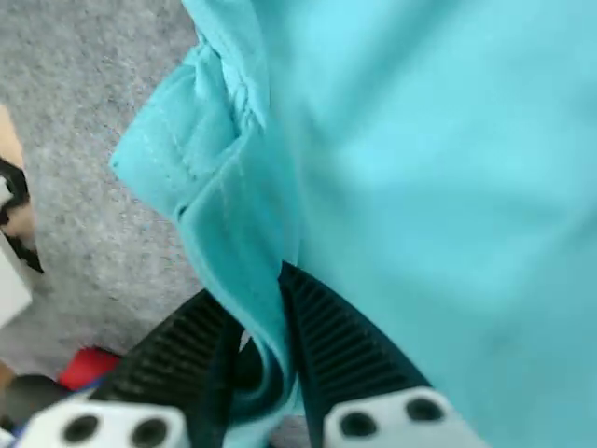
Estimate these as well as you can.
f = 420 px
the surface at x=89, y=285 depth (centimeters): 20.5
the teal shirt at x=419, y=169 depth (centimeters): 13.2
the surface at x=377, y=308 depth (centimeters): 15.7
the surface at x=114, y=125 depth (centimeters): 15.5
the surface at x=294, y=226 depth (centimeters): 14.4
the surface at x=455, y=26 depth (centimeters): 11.2
